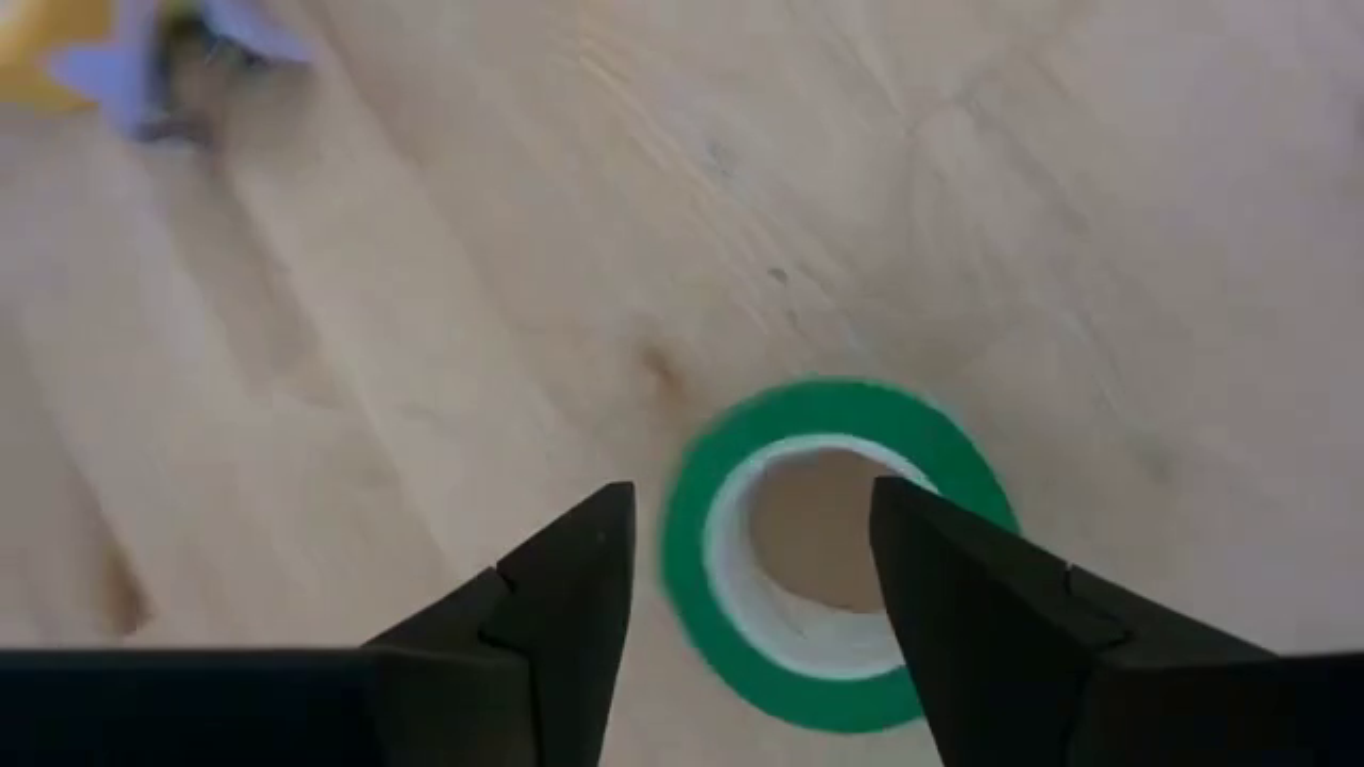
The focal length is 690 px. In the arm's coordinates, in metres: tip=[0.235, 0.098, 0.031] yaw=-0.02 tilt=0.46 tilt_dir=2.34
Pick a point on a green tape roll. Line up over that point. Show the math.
Green tape roll: at (836, 557)
Where the gripper would land: (793, 470)
Gap right in the image ≈ 0.009 m
Gap up in the image ≈ -0.018 m
Image right, in the arm's axes = (cos(yaw), sin(yaw)) = (cos(-0.02), sin(-0.02)) = (1.000, -0.020)
Image up, in the arm's axes = (-sin(yaw), cos(yaw)) = (0.020, 1.000)
Move = gap right * image right + gap up * image up = 0.009 * (1.000, -0.020) + (-0.018) * (0.020, 1.000) = (0.009, -0.018) m
Goal = tip + move = (0.235, 0.098) + (0.009, -0.018) = (0.244, 0.080) m
Length of the move = sqrt(0.009^2 + (-0.018)^2) = 0.02012 m
Lined up before the move (within 0.02 m)? 0.02012 >= 0.02, so no
